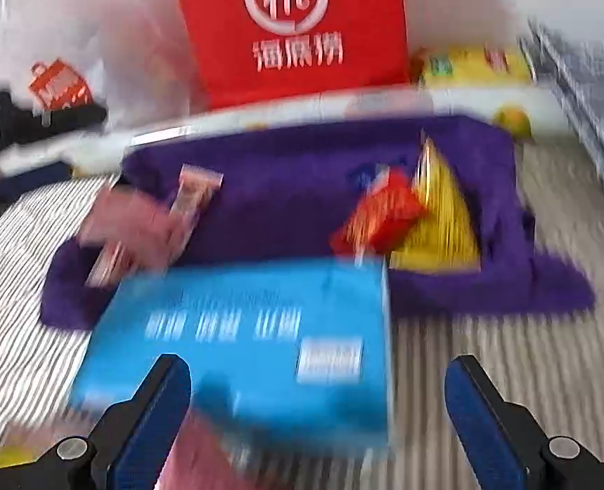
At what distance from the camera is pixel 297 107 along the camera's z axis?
16.23 inches

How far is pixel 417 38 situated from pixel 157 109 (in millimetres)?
330

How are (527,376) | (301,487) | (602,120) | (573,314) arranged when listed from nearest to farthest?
1. (301,487)
2. (527,376)
3. (573,314)
4. (602,120)

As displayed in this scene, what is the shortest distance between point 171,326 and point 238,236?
148 millimetres

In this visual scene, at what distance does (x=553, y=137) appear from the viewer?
1.215 feet

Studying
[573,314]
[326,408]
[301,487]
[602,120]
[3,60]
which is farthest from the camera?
[3,60]

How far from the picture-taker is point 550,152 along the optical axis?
0.368m

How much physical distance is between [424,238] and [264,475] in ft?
0.563

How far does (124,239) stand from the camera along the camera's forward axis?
0.930 feet

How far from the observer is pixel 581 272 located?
23.7cm

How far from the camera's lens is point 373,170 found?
35.4cm

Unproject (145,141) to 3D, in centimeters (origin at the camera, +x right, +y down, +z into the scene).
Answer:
(-17.0, -11.2, 44.0)

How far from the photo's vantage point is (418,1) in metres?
0.457

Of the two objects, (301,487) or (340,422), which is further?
(301,487)

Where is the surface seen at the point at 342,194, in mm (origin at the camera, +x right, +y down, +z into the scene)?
(33, -41, 356)

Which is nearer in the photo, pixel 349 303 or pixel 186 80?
pixel 349 303

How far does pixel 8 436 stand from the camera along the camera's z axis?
229 millimetres

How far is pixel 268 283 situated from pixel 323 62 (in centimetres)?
29.8

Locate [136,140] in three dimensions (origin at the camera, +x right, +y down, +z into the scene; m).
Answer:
(-0.182, -0.115, 0.444)

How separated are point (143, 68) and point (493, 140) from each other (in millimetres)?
379

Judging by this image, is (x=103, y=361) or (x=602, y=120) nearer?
(x=103, y=361)

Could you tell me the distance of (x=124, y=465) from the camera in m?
0.070

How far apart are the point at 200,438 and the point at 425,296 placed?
146 millimetres
